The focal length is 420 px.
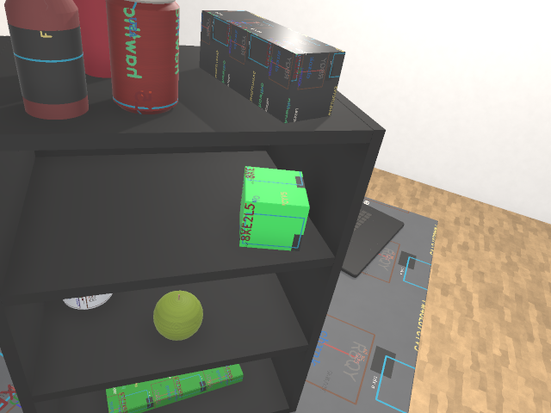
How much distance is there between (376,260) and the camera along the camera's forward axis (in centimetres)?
122.6

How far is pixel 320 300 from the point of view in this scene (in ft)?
2.074

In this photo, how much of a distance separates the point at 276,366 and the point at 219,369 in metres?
0.118

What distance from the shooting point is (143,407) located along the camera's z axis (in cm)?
73.3

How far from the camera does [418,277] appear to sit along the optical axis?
1.191 m

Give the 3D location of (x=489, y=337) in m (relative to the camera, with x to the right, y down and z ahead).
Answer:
(1.106, 0.680, 2.198)

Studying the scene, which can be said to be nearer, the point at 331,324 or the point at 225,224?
the point at 225,224

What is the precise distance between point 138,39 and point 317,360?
754 millimetres

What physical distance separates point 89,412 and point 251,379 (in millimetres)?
301

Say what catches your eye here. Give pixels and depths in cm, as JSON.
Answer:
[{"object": "box", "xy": [270, 64], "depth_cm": 44.7}]

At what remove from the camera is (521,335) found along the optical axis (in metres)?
2.244

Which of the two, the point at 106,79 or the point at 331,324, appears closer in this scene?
the point at 106,79

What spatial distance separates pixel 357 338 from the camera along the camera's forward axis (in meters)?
0.976

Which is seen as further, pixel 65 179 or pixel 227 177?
pixel 227 177

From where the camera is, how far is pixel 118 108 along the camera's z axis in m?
0.423

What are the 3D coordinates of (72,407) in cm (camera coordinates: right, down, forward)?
(-36.1, 35.8, 72.7)

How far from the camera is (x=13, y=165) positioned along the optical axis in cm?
53.3

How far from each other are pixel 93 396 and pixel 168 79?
2.053 feet
